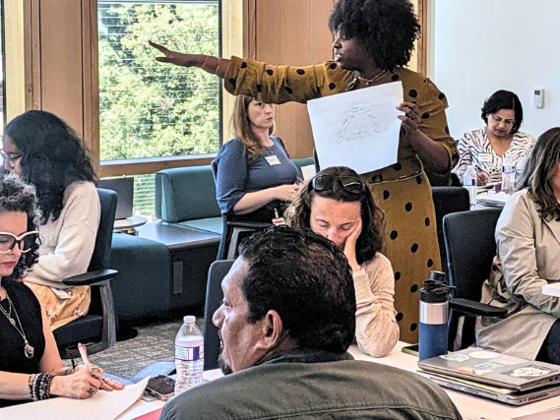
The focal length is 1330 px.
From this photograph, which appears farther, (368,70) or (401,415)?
(368,70)

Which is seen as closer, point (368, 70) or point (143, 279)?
point (368, 70)

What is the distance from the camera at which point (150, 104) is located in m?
8.29

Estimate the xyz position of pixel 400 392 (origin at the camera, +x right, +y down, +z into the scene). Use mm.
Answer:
(195, 297, 2159)

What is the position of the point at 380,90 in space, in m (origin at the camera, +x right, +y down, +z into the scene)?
(0.30, -0.36, 3.97)

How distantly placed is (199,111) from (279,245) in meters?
6.24

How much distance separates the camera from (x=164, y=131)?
840 cm

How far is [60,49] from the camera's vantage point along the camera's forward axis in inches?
304

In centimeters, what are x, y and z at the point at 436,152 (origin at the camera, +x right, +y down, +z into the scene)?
(47, -17, 400)

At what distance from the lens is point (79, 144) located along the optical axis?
5.12 metres

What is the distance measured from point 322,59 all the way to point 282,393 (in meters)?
7.03

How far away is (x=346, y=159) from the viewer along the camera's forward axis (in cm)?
409

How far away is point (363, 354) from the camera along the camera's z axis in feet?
12.2

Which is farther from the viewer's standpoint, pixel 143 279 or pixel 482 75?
pixel 482 75

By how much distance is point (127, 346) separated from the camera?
267 inches

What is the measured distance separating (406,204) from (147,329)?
3.37m

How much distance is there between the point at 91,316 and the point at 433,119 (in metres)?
1.89

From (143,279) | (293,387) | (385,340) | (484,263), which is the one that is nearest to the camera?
(293,387)

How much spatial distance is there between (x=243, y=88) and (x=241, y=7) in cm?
443

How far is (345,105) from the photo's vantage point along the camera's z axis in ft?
13.3

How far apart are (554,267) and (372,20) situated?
4.27ft

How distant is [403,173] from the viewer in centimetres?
413

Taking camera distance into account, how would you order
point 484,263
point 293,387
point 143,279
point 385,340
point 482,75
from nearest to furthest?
point 293,387 < point 385,340 < point 484,263 < point 143,279 < point 482,75
